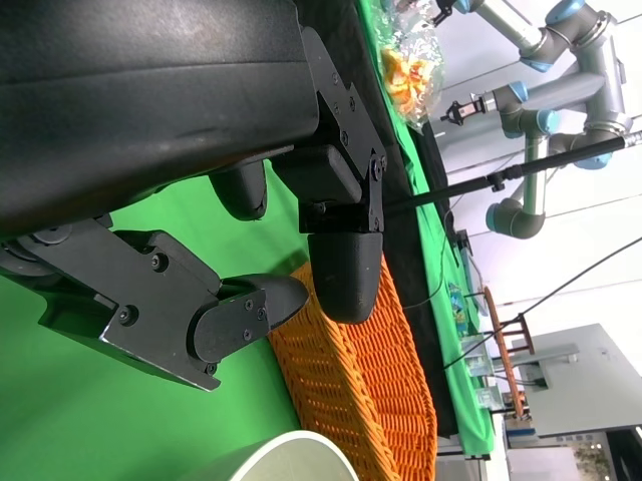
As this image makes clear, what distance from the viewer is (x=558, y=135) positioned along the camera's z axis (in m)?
1.507

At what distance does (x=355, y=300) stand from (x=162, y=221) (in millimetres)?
174

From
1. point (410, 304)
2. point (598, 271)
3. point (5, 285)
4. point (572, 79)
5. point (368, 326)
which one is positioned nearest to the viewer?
point (5, 285)

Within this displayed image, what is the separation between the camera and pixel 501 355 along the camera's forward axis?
3.551ft

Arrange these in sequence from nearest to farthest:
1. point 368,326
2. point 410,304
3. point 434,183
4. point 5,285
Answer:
point 5,285 → point 368,326 → point 410,304 → point 434,183

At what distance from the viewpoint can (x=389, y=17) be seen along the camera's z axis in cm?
79.9

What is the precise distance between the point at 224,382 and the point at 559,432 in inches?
49.63

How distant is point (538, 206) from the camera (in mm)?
1353

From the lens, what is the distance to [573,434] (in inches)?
45.60

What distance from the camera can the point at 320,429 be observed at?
36.1cm

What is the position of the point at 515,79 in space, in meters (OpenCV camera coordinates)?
(0.770, -0.663, 1.599)

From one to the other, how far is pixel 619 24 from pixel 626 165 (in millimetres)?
577

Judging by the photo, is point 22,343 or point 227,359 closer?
point 22,343

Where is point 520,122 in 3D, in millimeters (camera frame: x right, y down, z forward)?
(634, -390, 1286)

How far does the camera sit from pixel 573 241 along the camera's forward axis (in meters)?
1.805

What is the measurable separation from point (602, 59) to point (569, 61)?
114mm

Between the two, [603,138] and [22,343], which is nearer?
[22,343]

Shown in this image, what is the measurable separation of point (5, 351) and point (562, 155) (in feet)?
2.860

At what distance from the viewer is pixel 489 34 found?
1.552 m

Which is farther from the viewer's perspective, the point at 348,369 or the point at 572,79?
the point at 572,79

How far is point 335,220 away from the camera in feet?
0.535

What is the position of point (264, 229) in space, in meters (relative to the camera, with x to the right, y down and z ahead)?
(-0.064, -0.011, 0.401)

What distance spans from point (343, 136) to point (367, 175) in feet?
0.075
